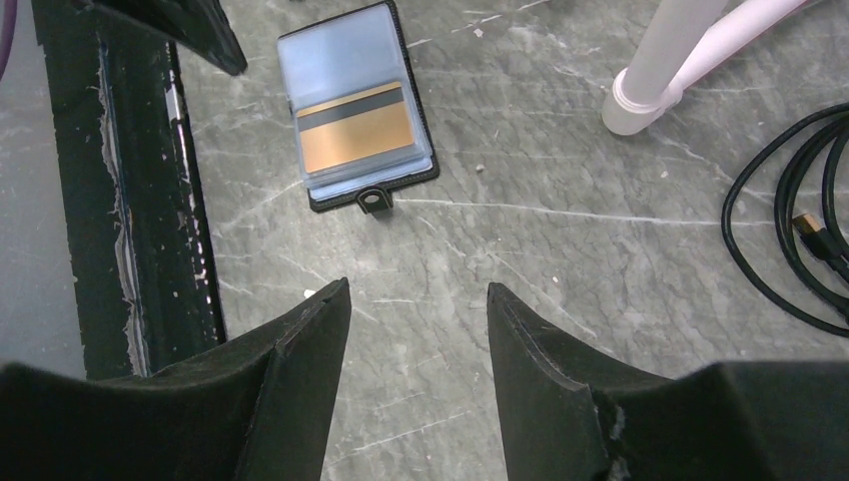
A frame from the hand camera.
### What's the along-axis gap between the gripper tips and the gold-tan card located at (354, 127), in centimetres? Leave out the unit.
19.4

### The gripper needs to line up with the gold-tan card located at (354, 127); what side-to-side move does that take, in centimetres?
left 5.4

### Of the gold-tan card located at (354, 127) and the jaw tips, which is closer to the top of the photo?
the gold-tan card located at (354, 127)

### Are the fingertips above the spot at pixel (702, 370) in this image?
yes

